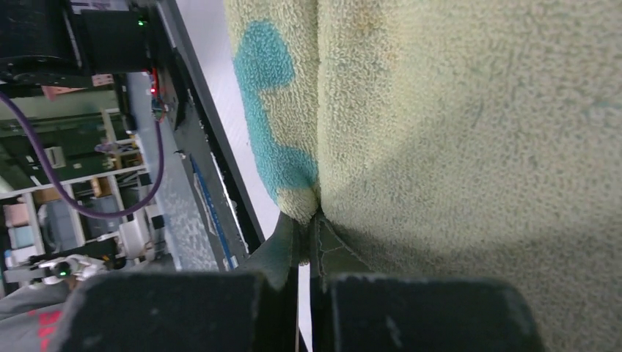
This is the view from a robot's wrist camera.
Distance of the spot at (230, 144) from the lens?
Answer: 9.7 inches.
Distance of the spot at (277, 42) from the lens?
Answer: 3.9 inches.
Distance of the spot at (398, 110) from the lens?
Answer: 3.3 inches.
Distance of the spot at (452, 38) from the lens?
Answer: 2.7 inches.
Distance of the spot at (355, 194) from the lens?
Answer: 4.1 inches.
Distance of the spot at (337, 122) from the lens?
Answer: 3.9 inches.
